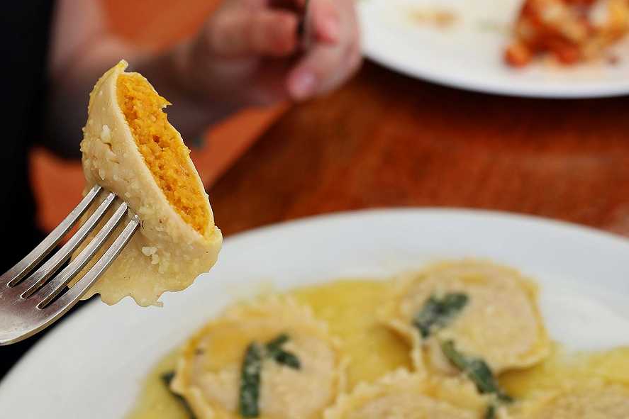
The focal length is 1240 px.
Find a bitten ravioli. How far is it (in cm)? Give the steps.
Location: (148, 189)
Endpoints: (115, 65), (171, 291)
Size in pixels = sqrt((171 - 115)**2 + (291 - 65)**2) = 233 px
Actual size ~ 6.5 cm
Depth = focal length * actual size / size in pixels = 1240 * 6.5 / 233 = 34.6 cm
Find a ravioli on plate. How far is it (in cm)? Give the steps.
Location: (469, 317)
Endpoints: (389, 305), (545, 328)
Size in pixels = sqrt((545 - 389)**2 + (328 - 305)**2) = 158 px
Actual size ~ 5.3 cm
Depth = focal length * actual size / size in pixels = 1240 * 5.3 / 158 = 41.6 cm
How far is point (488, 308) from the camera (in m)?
0.42
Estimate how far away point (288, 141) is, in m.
0.51
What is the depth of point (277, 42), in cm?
46.0
